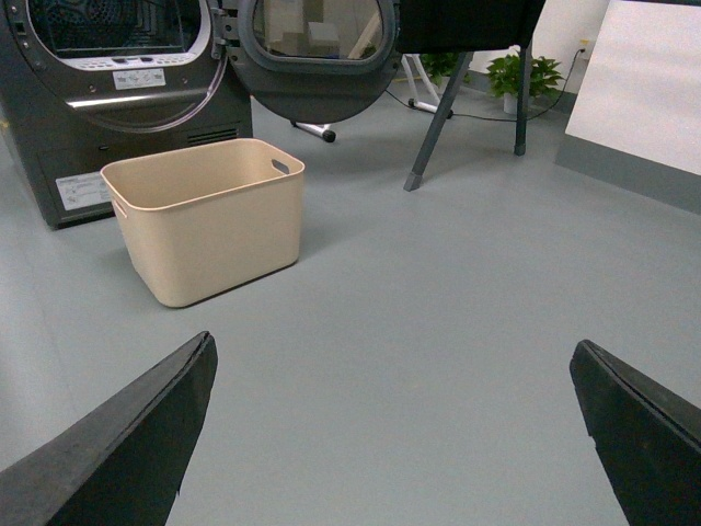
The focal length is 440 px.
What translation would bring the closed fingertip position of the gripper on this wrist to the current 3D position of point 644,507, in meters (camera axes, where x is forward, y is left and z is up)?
(-0.024, -0.044, -0.021)

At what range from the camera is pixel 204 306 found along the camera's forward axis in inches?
36.55

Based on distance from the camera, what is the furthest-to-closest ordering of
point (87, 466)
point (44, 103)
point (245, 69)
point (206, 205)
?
point (245, 69) → point (44, 103) → point (206, 205) → point (87, 466)

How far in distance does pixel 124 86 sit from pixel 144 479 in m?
1.234

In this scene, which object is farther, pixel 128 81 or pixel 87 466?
pixel 128 81

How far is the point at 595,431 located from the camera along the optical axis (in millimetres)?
92

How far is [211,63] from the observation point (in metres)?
1.172

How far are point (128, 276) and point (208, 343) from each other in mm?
1031

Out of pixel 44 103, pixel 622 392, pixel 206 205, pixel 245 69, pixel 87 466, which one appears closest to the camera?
pixel 87 466

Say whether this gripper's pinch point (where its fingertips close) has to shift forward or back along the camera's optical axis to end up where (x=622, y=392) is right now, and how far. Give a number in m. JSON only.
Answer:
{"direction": "back", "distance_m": 0.019}

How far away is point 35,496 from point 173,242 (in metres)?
0.822

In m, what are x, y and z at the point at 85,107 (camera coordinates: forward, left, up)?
(1.048, 0.640, 0.391)

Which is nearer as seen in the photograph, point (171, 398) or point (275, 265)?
point (171, 398)

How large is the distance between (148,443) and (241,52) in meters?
1.274

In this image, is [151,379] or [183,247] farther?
[183,247]

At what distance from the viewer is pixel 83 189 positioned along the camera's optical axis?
1122mm

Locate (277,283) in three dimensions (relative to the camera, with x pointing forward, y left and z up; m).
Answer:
(1.022, 0.170, -0.032)

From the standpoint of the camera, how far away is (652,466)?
0.077m

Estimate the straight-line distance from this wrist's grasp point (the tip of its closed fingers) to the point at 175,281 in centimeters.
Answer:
84.9

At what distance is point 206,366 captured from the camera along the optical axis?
94mm

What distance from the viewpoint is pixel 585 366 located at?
94 mm

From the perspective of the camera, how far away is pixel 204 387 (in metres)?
0.094

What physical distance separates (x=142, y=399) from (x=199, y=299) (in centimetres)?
89.9

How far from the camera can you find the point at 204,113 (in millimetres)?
1210

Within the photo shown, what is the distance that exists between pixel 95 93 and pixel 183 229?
518mm

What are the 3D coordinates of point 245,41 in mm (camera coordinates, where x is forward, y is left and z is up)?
(1142, 275, 600)

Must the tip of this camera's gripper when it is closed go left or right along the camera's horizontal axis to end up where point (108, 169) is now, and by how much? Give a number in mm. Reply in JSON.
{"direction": "left", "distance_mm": 521}
